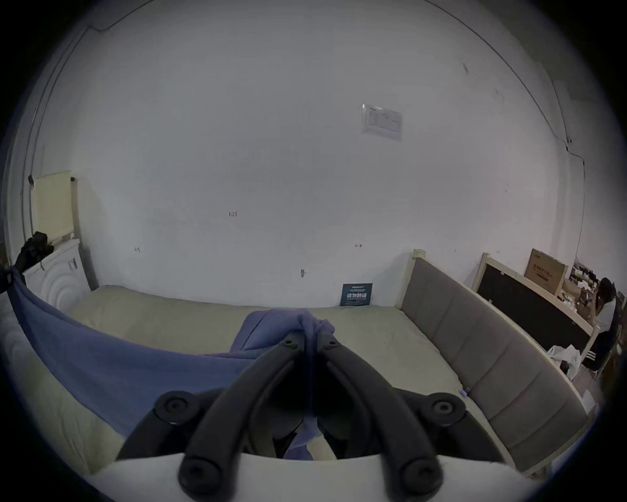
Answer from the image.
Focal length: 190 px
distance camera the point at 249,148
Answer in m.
0.704 metres
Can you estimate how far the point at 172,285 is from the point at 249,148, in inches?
32.7 inches
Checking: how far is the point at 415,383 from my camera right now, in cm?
48.2 centimetres
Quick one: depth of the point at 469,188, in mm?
902 millimetres
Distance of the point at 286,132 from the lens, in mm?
704 millimetres
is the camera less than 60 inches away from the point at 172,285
Yes
